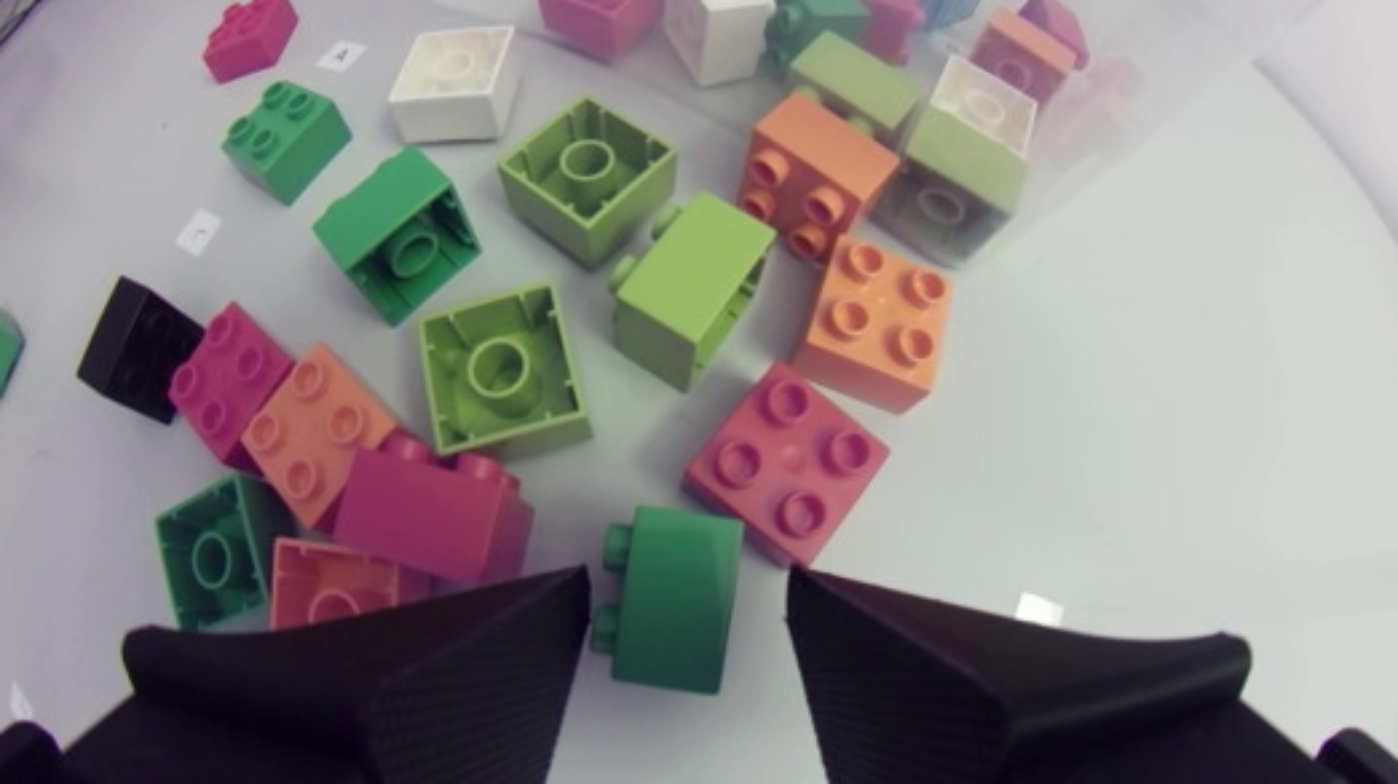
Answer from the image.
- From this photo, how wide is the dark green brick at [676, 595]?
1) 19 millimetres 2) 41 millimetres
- 1
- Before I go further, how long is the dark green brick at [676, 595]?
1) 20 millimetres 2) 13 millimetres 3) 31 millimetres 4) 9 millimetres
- 3
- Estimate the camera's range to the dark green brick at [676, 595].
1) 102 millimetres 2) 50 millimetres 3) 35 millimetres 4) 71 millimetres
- 1
